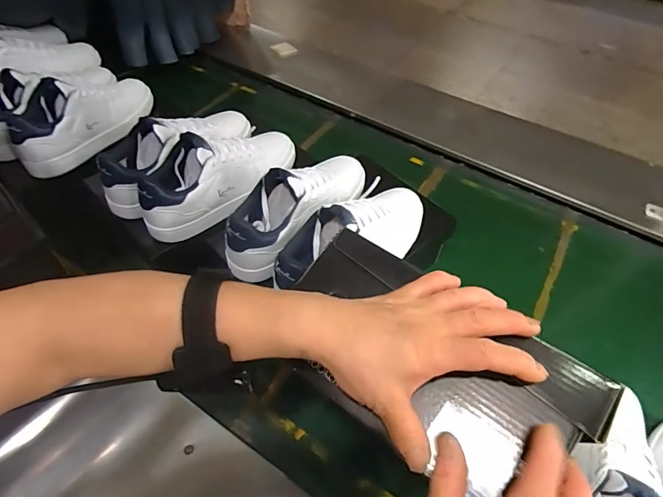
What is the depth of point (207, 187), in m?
0.613
